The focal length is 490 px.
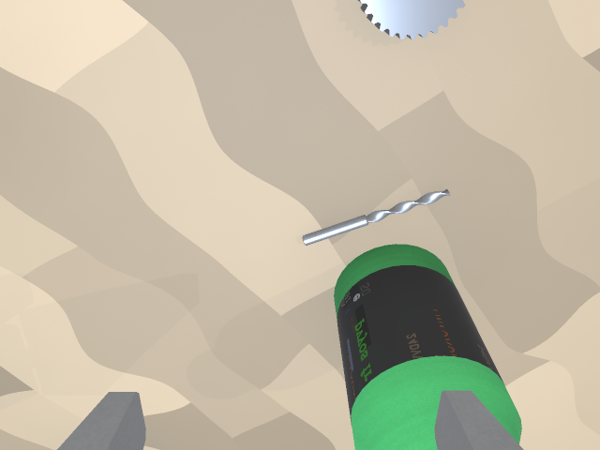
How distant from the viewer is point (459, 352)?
5.76 inches

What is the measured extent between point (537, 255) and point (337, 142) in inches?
3.85

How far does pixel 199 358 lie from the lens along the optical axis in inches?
8.86

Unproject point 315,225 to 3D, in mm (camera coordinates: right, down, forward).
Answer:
(6, 0, 192)

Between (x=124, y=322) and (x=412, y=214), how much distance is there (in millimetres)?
131

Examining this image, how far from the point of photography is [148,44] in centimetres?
15.7

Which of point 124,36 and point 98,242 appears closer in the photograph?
point 124,36

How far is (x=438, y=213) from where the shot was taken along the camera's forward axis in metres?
0.190

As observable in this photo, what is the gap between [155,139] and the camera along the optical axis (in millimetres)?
172

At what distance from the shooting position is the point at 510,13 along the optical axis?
0.155 m

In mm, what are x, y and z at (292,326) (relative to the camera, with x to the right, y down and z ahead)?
(-4, 45, 217)

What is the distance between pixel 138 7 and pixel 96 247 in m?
0.092

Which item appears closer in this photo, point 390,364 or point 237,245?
point 390,364

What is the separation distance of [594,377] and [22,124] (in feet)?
0.890

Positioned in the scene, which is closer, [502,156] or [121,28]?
[121,28]

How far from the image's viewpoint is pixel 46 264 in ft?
0.647

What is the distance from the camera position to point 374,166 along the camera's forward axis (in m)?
0.180
